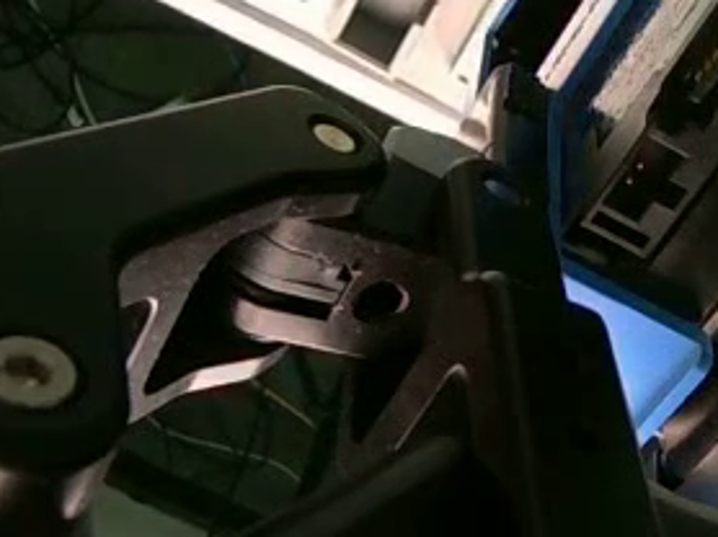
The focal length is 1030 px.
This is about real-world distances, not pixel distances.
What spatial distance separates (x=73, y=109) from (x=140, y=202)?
1.57 metres

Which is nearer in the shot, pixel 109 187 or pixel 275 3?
pixel 109 187

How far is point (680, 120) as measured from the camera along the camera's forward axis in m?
0.12

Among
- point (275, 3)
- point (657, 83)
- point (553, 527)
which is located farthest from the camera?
point (275, 3)

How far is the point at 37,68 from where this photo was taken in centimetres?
157.0

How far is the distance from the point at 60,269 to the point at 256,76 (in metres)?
1.46

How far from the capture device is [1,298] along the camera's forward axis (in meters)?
0.08

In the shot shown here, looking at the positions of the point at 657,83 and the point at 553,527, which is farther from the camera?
the point at 657,83

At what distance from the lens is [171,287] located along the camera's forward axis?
0.325 feet

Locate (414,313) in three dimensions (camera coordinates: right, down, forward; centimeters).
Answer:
(0.7, 0.5, 11.8)

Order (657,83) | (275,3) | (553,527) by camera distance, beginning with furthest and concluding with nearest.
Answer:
(275,3), (657,83), (553,527)

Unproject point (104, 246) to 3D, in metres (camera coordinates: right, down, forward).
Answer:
(-0.020, -0.002, 0.087)

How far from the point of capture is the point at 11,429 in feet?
0.23

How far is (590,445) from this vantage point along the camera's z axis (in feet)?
0.28

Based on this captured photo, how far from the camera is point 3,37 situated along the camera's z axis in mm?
1556

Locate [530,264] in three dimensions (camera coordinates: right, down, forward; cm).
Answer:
(1.8, 0.0, 10.6)

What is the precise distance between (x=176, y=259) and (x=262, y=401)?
5.739 feet

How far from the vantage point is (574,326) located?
0.10 metres

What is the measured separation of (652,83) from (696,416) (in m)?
0.04

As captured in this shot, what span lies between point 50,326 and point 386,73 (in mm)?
437

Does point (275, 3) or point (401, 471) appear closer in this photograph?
point (401, 471)

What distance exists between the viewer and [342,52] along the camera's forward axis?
55.2 centimetres
